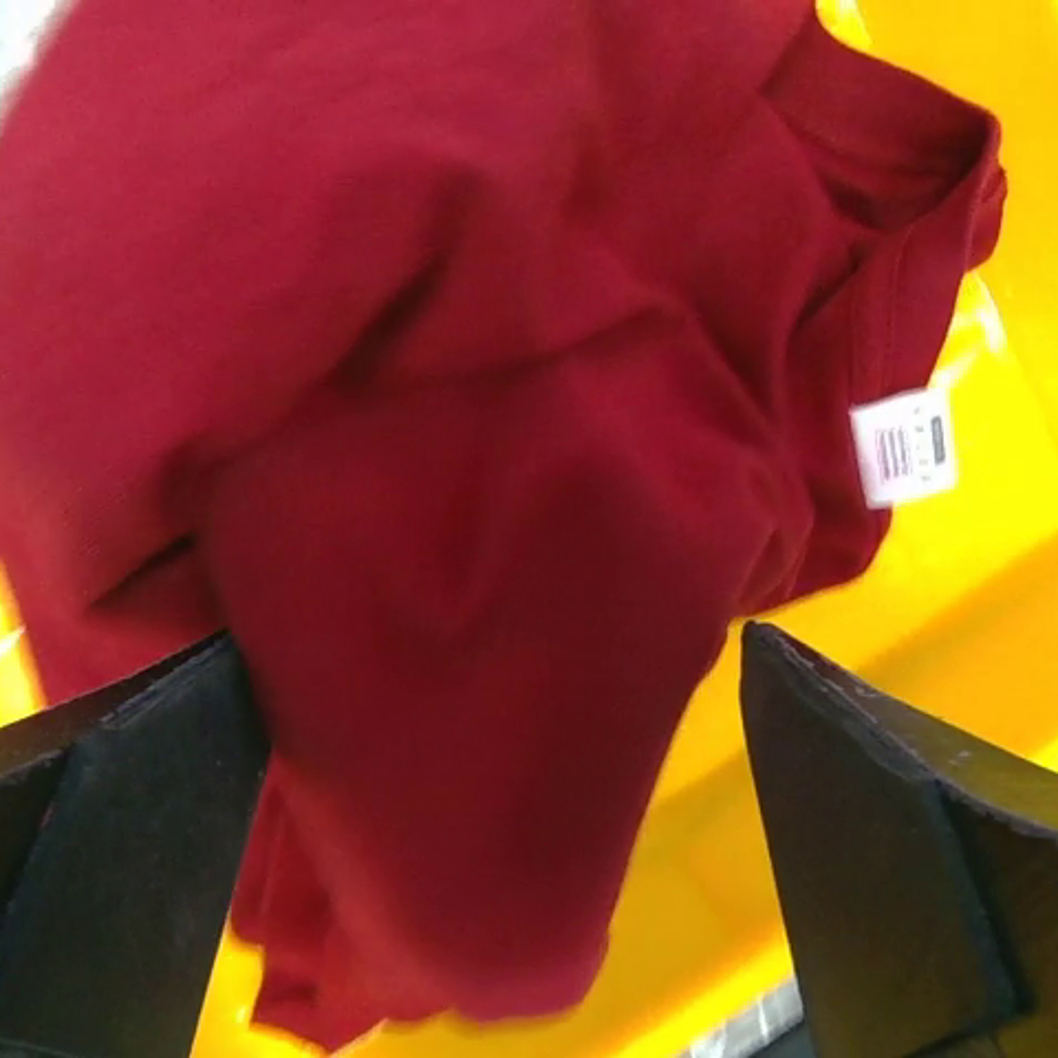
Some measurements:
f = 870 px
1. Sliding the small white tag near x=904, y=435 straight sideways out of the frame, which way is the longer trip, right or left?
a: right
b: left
b: left
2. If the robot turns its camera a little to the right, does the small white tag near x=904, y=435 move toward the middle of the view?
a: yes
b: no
a: yes
